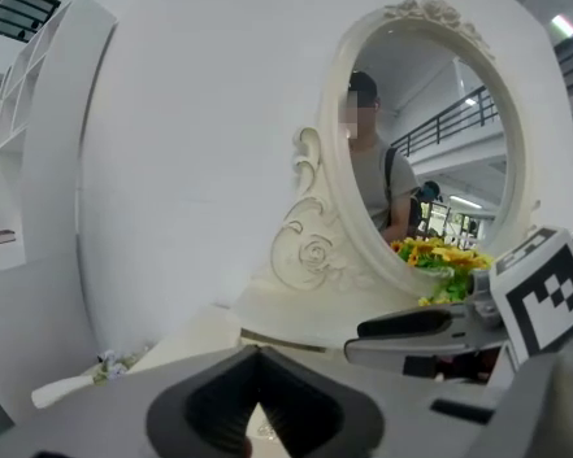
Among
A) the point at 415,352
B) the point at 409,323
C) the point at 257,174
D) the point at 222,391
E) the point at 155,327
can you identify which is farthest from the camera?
the point at 155,327

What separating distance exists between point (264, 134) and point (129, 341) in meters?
0.908

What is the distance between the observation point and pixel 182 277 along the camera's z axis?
0.502m

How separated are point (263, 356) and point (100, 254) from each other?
0.841 meters

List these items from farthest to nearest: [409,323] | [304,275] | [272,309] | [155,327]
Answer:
[155,327], [304,275], [272,309], [409,323]

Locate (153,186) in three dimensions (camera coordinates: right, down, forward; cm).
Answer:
(-38.3, -13.5, 49.6)

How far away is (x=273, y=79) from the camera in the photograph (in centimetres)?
38.3

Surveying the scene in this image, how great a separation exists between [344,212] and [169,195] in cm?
45.6

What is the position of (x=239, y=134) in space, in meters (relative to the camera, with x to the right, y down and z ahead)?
(-0.106, -0.228, 0.439)

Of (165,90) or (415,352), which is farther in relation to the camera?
(165,90)

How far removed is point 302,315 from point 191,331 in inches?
8.47

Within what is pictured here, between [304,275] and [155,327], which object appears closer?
[304,275]

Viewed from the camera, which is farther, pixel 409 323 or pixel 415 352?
pixel 409 323

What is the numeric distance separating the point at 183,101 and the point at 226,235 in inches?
15.89

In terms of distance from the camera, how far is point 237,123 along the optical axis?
436 millimetres

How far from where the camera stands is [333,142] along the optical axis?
13.38 inches

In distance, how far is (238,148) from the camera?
44.6cm

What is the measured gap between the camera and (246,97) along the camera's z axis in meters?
0.415

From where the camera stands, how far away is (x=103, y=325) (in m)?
0.591

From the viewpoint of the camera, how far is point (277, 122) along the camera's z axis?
403 mm

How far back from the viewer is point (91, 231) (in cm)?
55.3

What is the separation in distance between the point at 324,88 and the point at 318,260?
32.1 centimetres

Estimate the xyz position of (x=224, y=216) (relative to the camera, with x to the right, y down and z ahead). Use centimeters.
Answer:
(-15.3, -3.4, 46.9)
